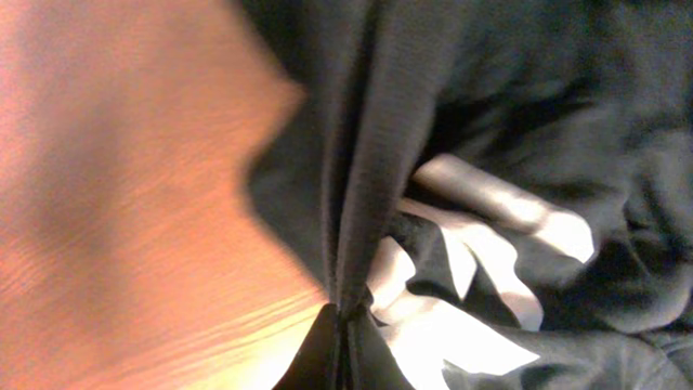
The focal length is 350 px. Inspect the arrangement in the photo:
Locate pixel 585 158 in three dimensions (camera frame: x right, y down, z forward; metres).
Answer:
(0.154, -0.022, 0.222)

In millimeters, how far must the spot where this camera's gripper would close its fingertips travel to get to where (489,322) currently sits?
185

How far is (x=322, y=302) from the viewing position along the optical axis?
0.300 metres

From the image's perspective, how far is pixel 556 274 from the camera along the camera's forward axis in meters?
0.237

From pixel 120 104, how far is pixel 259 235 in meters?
0.179

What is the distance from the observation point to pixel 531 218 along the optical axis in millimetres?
233

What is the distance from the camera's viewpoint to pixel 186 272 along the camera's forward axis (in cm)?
33.7

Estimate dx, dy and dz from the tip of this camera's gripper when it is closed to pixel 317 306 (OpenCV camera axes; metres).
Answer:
(-0.022, 0.061, 0.207)

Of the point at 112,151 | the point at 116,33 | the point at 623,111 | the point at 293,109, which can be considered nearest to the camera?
the point at 623,111

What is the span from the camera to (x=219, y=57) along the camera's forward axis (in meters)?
0.285

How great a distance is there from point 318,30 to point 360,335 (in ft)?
0.758

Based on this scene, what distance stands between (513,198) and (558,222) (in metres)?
0.031

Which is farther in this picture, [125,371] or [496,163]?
[125,371]

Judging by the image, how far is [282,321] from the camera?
1.034 feet

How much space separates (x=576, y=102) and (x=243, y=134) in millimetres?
241

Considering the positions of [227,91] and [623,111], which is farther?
[227,91]

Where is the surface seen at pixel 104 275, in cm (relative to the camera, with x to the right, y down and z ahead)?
(-25.5, 8.7, 37.1)

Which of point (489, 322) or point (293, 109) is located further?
point (293, 109)

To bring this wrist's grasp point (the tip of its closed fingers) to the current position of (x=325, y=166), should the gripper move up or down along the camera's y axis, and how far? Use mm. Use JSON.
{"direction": "up", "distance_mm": 56}

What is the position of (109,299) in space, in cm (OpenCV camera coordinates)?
(-25.2, 11.4, 37.6)

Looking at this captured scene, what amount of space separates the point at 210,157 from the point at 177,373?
236mm

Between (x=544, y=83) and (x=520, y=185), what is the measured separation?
6.7cm

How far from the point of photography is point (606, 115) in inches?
8.48

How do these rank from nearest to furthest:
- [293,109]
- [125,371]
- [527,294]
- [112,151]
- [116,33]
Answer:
[527,294]
[293,109]
[116,33]
[112,151]
[125,371]

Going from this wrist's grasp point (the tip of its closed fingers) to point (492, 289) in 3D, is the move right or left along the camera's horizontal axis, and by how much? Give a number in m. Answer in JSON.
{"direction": "right", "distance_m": 0.104}

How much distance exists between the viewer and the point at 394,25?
230 millimetres

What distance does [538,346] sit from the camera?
231 mm
